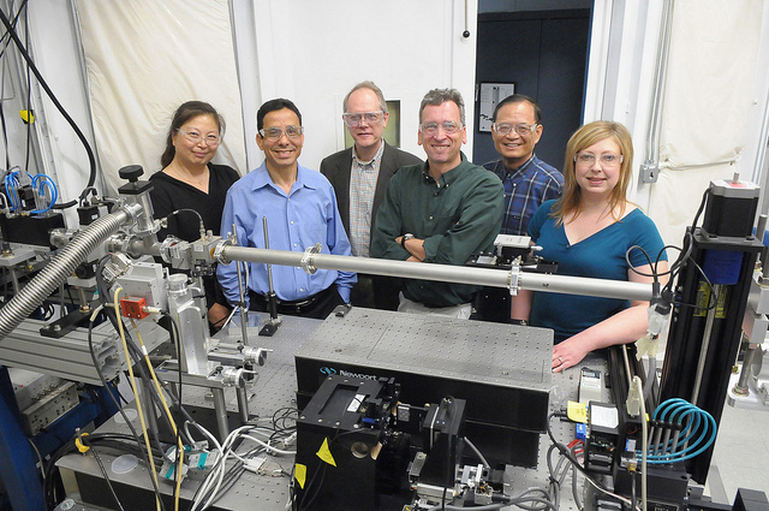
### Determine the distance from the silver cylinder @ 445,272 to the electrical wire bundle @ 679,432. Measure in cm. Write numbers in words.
sixty-two centimetres

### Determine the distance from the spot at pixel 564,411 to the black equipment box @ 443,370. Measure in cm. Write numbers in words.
thirty-nine centimetres

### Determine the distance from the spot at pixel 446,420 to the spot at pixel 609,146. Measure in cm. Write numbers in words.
one hundred twenty centimetres

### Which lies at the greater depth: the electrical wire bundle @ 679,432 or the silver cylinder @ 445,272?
the silver cylinder

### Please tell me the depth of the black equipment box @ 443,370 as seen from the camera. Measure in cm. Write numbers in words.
one hundred sixty centimetres

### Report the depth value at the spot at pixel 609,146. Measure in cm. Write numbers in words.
two hundred eighteen centimetres

